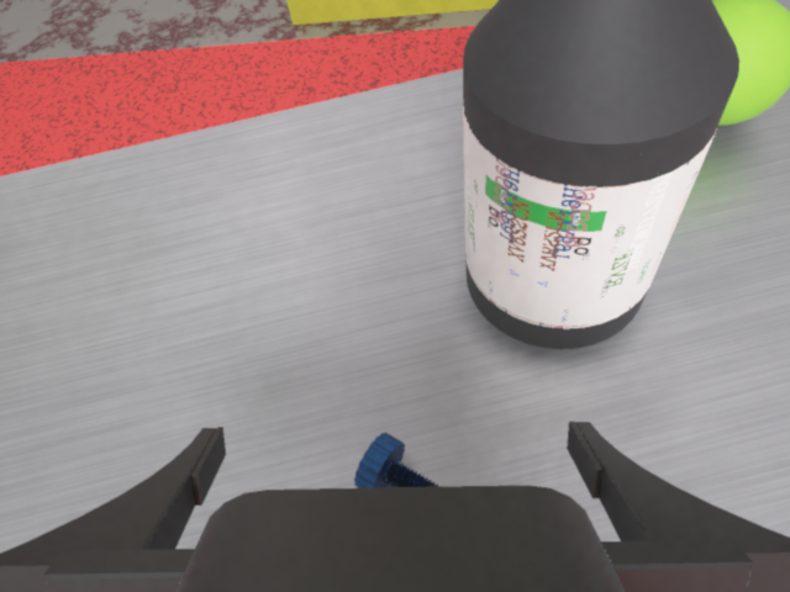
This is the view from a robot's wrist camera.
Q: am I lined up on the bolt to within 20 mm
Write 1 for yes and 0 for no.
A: 0
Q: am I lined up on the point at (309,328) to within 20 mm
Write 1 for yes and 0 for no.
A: 0
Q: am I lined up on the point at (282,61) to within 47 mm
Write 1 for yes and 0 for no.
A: 0
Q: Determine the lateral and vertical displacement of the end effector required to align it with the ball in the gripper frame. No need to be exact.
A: 140 mm right / 94 mm up.
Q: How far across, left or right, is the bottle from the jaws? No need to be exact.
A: 44 mm right.
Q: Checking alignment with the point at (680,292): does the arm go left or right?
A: Right.
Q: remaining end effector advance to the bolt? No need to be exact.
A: Approx. 35 mm.
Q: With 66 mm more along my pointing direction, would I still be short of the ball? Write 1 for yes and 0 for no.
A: 1
